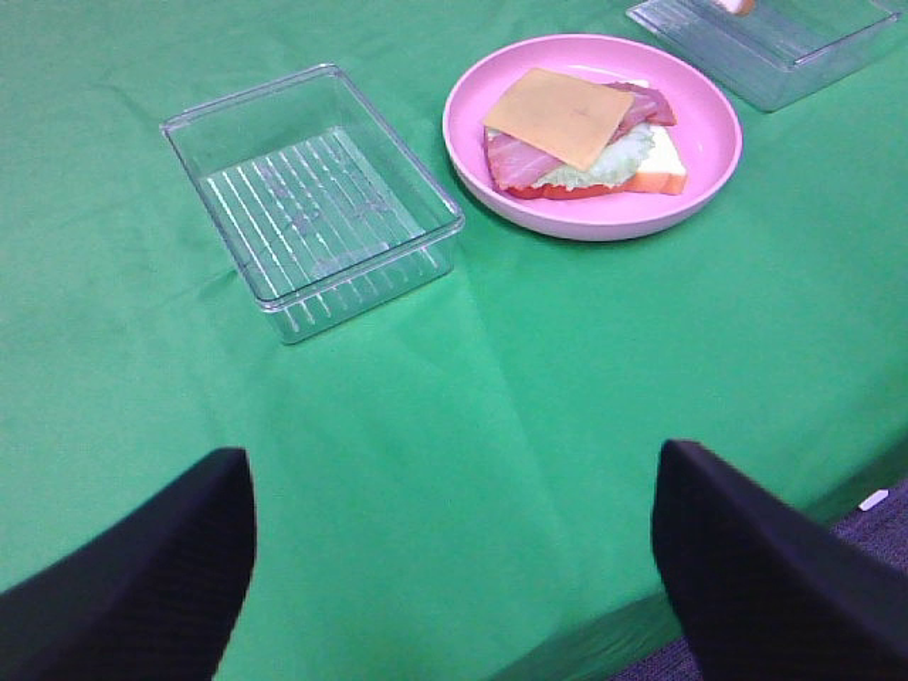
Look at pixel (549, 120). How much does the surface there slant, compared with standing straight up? ~89°
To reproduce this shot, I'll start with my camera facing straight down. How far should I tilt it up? ~35°
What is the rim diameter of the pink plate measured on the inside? ~195 millimetres
